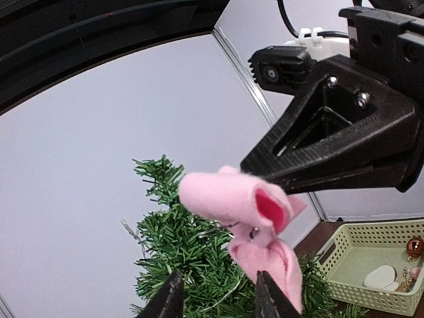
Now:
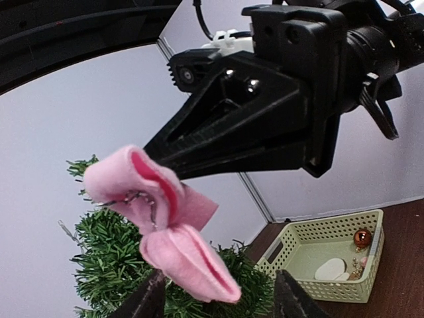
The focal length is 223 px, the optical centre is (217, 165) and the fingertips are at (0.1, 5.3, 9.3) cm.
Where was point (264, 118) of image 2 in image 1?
[380, 139]
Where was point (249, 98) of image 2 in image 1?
[358, 112]
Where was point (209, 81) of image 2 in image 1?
[311, 87]
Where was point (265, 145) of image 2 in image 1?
[373, 164]
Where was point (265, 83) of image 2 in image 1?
[378, 98]
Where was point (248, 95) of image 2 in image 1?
[356, 108]
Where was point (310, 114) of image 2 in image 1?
[418, 136]
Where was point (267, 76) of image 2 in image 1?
[378, 90]
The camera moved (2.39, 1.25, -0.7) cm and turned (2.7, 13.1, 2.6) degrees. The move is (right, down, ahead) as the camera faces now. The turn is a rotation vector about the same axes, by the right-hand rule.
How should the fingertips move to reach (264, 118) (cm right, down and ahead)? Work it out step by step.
Same point in image 1: (380, 139)
Lens distortion: too large to triangulate
Depth: about 8.7 cm
Right of the camera = (x - centre x) * depth / focal length = (264 - 217) * 8.7 / 223 = 1.8 cm
Down from the camera = (y - centre y) * depth / focal length = (118 - 165) * 8.7 / 223 = -1.8 cm
From the fingertips = (right, down, depth) - fingertips = (1.8, -1.8, 8.7) - (0.1, 5.3, 9.3) = (1.7, -7.1, -0.6) cm
Would closing now pinch that exact spot? no
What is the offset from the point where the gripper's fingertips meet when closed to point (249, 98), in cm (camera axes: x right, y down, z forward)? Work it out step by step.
Same point in image 1: (358, 112)
Lens distortion: too large to triangulate
Depth: about 10.3 cm
Right of the camera = (x - centre x) * depth / focal length = (249 - 217) * 10.3 / 223 = 1.5 cm
Down from the camera = (y - centre y) * depth / focal length = (98 - 165) * 10.3 / 223 = -3.1 cm
From the fingertips = (right, down, depth) - fingertips = (1.5, -3.1, 10.3) - (0.1, 5.3, 9.3) = (1.4, -8.4, 1.0) cm
Would closing now pinch that exact spot? no
